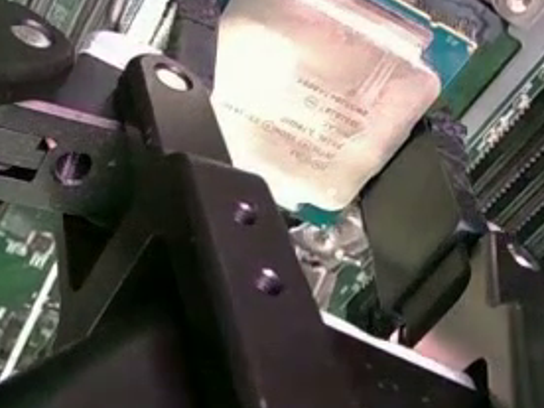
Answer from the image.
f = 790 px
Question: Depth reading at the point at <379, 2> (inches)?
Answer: 5.6

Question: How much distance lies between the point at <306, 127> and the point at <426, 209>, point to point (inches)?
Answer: 1.1

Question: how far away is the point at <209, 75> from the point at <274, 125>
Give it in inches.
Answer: 1.3

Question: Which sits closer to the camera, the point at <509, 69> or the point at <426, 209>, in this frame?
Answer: point at <426, 209>

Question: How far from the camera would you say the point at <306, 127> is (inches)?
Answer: 5.9

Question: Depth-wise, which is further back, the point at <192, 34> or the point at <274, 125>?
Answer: point at <274, 125>

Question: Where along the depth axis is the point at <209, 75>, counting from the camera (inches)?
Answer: 4.7

